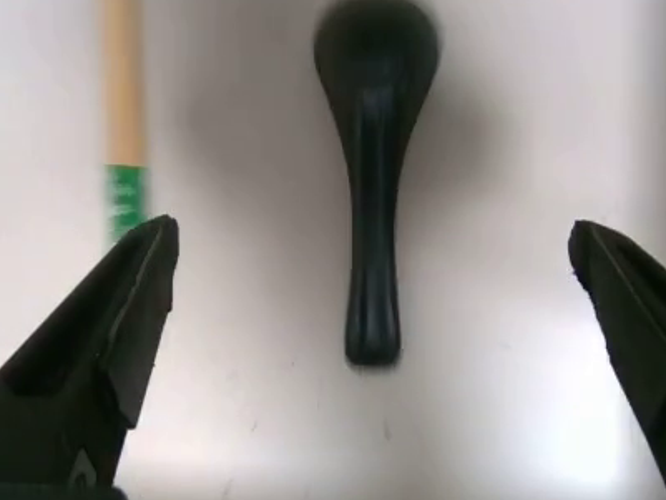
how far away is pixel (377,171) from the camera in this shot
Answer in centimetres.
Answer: 20.3cm
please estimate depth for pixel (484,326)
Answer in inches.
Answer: 8.9in
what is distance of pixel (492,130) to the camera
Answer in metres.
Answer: 0.219m
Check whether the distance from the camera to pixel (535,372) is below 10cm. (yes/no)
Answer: no
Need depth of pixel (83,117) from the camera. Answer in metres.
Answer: 0.229m
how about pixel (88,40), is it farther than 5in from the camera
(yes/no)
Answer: yes
